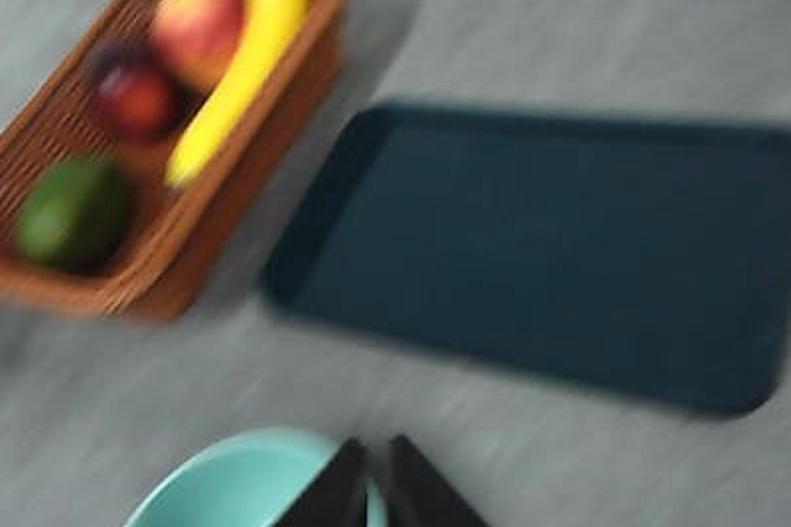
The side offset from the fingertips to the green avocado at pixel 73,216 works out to 17.4 centimeters to the left.
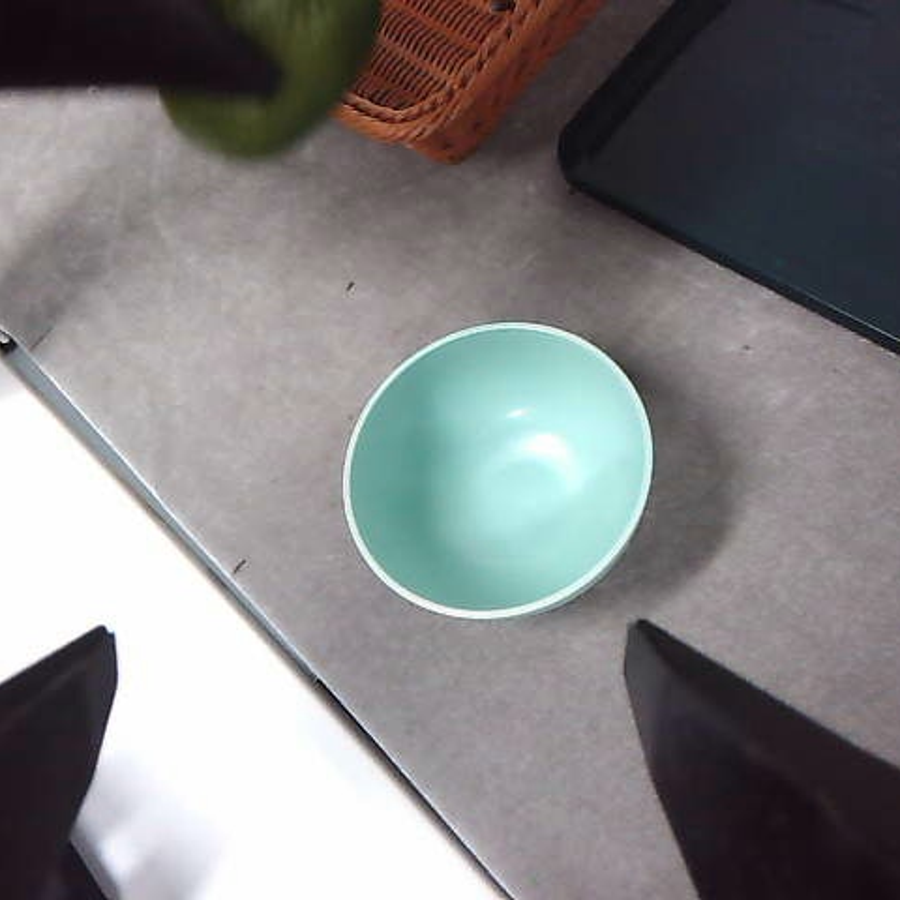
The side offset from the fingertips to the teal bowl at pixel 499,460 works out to 5.6 centimeters to the right.
